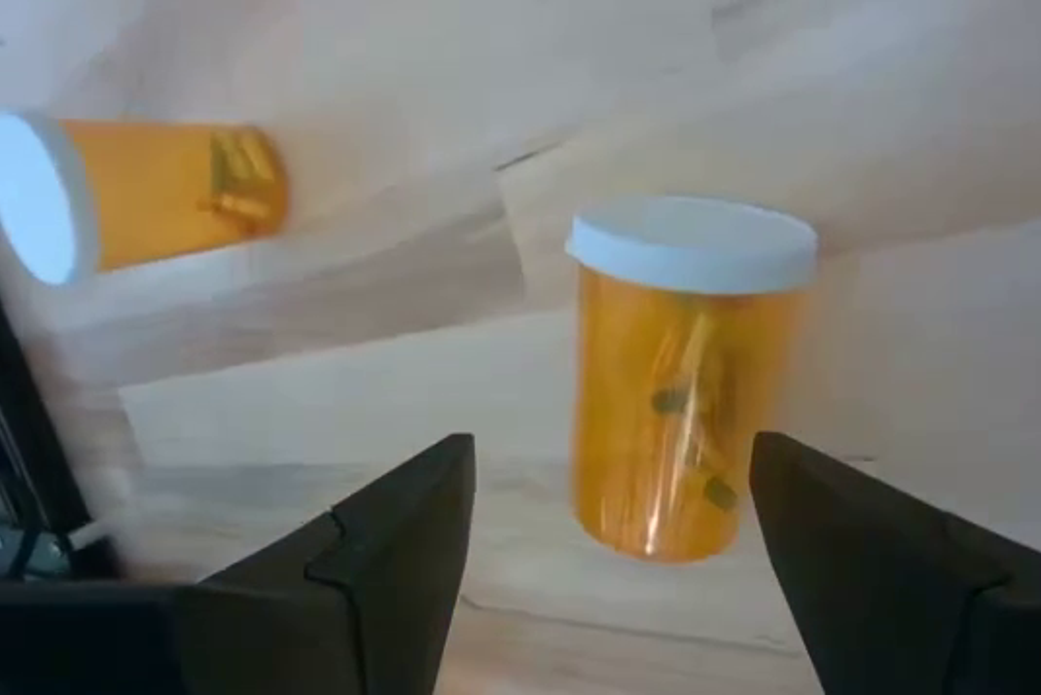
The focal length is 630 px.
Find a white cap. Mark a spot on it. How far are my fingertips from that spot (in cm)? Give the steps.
Where the fingertips would meet: at (617, 458), depth ≈ 10.9 cm
White cap: at (676, 244), depth ≈ 10.7 cm
Forward = object depth − fingertip depth = 10.7 − 10.9 = -0.2 cm
Right of the fingertips ≈ 1.0 cm
Down from the fingertips ≈ -3.7 cm
Straight-line distance = √(forward² + right² + down²) = √((-0.2)² + 1.0² + (-3.7)²) = 3.8 cm
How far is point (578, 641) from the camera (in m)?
0.20
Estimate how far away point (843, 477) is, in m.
0.09
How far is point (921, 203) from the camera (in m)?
0.12
